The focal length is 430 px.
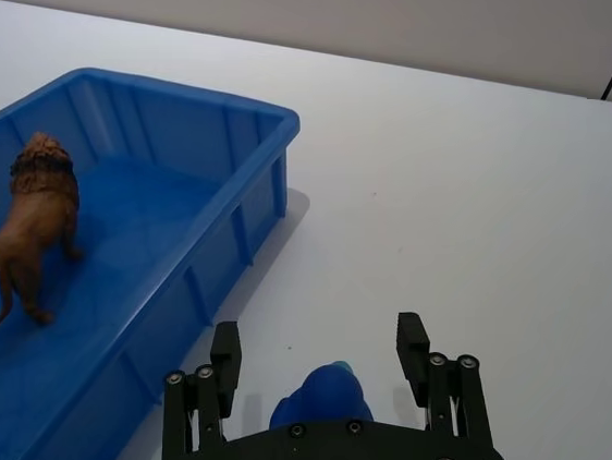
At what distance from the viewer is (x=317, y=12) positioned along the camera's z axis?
1.531 ft

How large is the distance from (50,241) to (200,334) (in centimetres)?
9.7

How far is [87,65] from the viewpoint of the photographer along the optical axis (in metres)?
0.471

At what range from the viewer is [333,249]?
28.3cm

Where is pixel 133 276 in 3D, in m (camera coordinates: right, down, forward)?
(-0.106, 0.028, 0.262)

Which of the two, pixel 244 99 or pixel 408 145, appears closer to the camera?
pixel 244 99

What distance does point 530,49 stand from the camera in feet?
1.367

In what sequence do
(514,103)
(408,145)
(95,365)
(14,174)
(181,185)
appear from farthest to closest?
(514,103) > (408,145) > (181,185) > (14,174) > (95,365)

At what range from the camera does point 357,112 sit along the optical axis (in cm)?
39.9

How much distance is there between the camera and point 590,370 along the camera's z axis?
224mm

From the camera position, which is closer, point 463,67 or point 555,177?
point 555,177

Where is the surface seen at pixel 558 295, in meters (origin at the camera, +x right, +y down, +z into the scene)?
(0.152, 0.040, 0.258)

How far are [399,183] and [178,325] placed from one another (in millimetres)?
199

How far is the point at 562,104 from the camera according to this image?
403mm

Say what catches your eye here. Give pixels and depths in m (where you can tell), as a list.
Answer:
- dark blue toy (326,396)
- brown lion (33,215): 0.227 m
- box (194,87)
- table (481,178): 0.334 m

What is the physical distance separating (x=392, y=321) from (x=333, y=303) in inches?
1.38

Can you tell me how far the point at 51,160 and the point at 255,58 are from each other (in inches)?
11.59

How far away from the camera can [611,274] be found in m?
0.270
